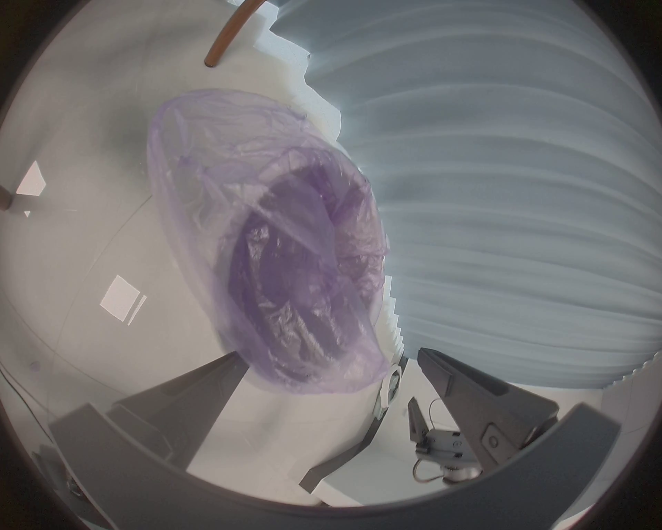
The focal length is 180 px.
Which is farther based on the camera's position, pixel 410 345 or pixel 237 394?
pixel 410 345

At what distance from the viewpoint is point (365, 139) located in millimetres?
405

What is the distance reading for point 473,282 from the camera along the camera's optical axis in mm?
590

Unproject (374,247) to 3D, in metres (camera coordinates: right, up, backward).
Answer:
(0.060, 0.024, -0.239)

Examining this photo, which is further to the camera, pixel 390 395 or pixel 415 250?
pixel 390 395

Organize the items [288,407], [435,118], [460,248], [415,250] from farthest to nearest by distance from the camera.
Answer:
[415,250] → [460,248] → [288,407] → [435,118]

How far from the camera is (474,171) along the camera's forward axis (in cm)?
36.0

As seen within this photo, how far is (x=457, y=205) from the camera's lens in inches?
16.63

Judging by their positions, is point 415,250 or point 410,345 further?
point 410,345

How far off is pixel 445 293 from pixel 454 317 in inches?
9.18

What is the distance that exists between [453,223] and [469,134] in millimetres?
297

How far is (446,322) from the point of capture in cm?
89.6

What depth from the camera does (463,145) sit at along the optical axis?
32.5 centimetres

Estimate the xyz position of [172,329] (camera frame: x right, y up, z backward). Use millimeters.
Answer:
(-263, -106, -227)

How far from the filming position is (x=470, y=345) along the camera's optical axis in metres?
0.956

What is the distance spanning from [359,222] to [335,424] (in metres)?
1.011

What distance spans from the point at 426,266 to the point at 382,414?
152.8 cm

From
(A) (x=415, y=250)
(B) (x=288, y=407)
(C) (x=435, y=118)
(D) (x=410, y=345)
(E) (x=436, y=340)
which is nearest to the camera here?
(C) (x=435, y=118)

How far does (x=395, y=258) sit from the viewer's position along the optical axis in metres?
0.735

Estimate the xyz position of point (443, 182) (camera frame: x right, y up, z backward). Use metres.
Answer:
(0.315, 0.233, -0.423)

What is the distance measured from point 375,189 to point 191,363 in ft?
2.145

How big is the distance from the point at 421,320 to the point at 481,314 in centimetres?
37.4

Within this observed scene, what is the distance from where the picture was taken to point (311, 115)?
400 millimetres
